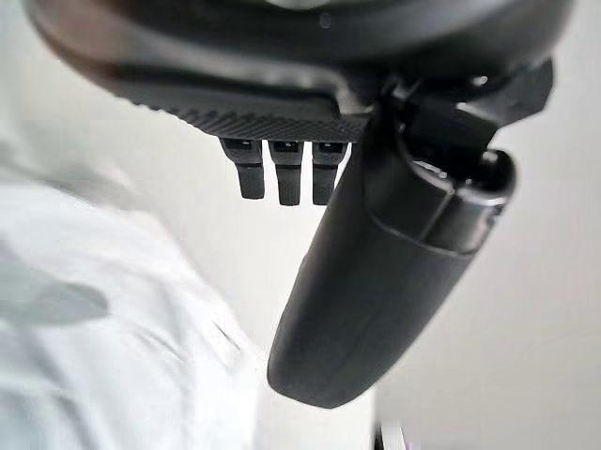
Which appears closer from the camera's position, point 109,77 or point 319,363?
point 109,77

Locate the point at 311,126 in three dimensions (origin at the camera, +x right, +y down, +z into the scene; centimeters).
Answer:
(-0.1, -2.7, 7.0)

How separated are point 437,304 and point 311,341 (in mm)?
38

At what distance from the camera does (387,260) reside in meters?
0.063

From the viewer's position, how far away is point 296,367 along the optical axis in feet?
0.310

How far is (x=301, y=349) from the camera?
8.9cm

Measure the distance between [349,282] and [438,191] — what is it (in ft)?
0.097

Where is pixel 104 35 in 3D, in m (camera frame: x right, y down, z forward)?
(-0.034, -0.033, 0.046)

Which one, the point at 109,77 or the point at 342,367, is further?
the point at 342,367

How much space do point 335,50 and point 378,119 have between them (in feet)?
0.050

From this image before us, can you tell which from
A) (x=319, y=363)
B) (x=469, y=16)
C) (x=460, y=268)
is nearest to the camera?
(x=469, y=16)

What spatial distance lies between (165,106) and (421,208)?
5.8 centimetres

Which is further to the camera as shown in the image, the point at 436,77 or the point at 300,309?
the point at 300,309

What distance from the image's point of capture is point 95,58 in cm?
5.0

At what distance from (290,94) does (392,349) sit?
0.070 metres

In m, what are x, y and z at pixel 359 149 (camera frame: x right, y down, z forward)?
(0.010, -0.018, 0.060)

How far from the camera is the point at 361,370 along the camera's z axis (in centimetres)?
8.8

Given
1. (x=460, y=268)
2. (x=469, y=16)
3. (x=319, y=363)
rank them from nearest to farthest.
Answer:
(x=469, y=16), (x=460, y=268), (x=319, y=363)

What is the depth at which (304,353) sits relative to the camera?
89mm

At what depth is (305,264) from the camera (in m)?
0.083

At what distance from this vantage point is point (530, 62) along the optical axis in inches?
1.95

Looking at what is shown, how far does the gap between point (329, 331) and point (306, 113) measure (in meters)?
0.057

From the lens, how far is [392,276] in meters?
0.065
